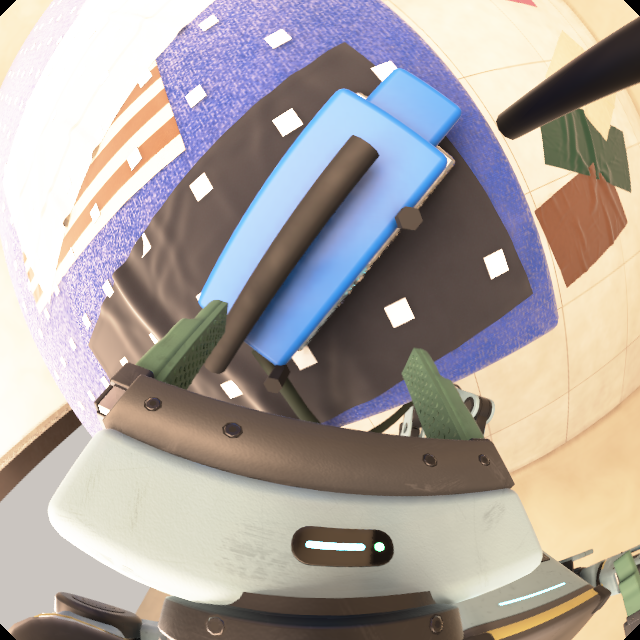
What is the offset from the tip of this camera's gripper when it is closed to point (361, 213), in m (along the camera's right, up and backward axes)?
(0.028, 0.085, -0.020)

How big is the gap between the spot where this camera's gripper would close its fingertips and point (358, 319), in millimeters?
132

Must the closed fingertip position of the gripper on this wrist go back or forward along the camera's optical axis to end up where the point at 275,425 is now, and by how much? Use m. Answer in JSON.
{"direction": "back", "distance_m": 0.092}

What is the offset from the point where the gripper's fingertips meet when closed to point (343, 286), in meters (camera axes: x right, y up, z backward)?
(0.017, 0.036, -0.040)

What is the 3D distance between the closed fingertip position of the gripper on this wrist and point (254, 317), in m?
0.057

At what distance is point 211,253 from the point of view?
0.918ft

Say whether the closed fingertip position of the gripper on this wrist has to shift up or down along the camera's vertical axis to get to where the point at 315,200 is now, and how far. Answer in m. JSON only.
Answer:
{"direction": "up", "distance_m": 0.082}

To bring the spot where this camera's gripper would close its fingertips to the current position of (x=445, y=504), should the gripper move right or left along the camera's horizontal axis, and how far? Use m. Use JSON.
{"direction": "right", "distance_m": 0.029}

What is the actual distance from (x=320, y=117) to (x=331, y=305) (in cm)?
14.3

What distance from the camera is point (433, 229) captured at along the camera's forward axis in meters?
0.233

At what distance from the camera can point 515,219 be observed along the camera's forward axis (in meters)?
0.211

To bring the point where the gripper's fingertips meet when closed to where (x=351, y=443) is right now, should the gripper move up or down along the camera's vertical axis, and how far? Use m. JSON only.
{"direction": "down", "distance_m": 0.018}

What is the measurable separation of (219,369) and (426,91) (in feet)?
0.937

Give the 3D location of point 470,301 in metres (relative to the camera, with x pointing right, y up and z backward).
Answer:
(0.159, 0.020, -0.250)

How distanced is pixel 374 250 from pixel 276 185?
0.280 feet

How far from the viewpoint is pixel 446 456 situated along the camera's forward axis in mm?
61

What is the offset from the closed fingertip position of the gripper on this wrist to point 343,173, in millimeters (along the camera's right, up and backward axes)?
(13, 97, 15)

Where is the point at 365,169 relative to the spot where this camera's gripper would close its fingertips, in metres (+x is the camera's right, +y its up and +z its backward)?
(0.027, 0.102, 0.011)

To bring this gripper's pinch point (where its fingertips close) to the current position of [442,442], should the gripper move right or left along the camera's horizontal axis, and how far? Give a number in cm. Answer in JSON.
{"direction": "right", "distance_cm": 3.5}

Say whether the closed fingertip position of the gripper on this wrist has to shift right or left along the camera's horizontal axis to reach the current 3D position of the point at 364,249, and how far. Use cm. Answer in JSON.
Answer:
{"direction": "right", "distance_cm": 3.1}
